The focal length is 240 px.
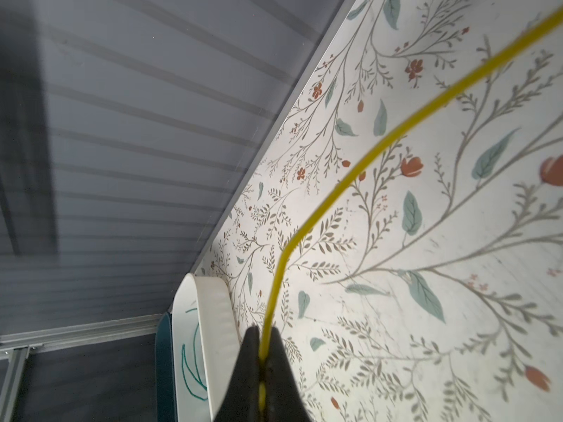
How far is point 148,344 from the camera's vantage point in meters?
0.808

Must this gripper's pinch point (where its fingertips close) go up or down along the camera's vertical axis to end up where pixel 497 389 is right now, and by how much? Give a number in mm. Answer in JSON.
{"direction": "down", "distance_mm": 47}

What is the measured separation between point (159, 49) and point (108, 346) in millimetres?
877

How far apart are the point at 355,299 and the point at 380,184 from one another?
0.100 m

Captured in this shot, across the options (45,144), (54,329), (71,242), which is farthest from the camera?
(54,329)

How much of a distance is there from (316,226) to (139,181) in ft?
0.992

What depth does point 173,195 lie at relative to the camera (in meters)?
0.428

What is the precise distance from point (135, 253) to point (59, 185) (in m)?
0.232

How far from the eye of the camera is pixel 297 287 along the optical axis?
0.285 meters

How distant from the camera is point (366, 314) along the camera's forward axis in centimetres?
21.4

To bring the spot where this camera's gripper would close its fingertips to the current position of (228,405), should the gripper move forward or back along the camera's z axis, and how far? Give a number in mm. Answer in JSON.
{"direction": "back", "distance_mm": 36}

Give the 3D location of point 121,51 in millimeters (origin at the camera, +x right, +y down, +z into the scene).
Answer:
(-174, -162, 240)

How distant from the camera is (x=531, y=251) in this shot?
141 mm

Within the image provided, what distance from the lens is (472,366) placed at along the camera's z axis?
0.157m

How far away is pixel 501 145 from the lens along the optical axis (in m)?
0.154

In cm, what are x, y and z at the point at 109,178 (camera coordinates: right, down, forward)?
(-27.1, -4.8, 35.2)

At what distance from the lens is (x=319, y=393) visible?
0.248 meters

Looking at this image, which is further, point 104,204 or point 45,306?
point 45,306

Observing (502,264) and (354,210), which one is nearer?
(502,264)

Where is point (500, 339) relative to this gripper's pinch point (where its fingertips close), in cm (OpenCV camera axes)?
(13.4, 2.1, 5.4)

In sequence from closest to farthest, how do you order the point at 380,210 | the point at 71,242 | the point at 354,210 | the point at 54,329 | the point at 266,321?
the point at 266,321
the point at 380,210
the point at 354,210
the point at 71,242
the point at 54,329

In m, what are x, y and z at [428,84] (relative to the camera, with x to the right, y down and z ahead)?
(0.111, -0.091, 0.188)

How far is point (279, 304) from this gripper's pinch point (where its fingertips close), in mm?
224

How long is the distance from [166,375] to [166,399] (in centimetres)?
4.5

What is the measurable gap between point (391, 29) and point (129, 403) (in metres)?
1.015

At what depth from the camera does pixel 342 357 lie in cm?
23.0

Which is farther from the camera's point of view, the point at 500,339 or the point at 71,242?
the point at 71,242
